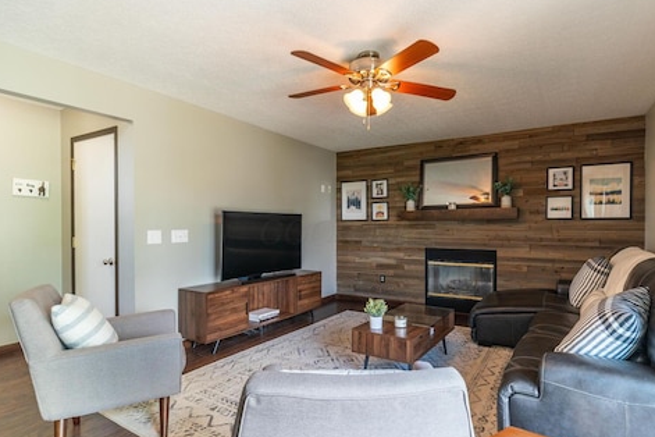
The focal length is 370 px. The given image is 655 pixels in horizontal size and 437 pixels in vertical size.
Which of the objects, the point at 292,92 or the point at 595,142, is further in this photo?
the point at 595,142

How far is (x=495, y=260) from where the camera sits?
4.90 m

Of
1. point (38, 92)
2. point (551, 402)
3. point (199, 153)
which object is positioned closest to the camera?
point (551, 402)

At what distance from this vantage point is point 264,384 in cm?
84

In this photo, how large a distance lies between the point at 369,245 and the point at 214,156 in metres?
2.87

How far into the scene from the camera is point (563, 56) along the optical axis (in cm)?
263

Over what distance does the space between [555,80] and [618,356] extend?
7.94 ft

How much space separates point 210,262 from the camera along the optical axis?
13.8ft

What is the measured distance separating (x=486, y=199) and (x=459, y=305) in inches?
61.4

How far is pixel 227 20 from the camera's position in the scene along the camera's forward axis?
230cm

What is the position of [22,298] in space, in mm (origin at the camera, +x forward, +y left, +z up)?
(1923, 1519, -406)

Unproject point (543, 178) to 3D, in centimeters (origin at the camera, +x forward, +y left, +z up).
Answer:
(459, -280, 51)

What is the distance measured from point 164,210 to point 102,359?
6.62 feet

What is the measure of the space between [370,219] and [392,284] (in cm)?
111

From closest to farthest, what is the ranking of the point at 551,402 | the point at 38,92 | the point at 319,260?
the point at 551,402, the point at 38,92, the point at 319,260

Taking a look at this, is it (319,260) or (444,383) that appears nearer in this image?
(444,383)

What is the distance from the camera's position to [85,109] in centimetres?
313

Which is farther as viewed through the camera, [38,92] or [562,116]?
[562,116]

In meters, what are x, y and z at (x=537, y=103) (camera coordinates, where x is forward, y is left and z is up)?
(3.69, -2.18, 1.18)

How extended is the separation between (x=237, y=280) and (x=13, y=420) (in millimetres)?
2138

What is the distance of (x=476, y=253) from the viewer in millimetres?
5060

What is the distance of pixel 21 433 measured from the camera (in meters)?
2.23

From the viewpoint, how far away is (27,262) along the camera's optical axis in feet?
13.0
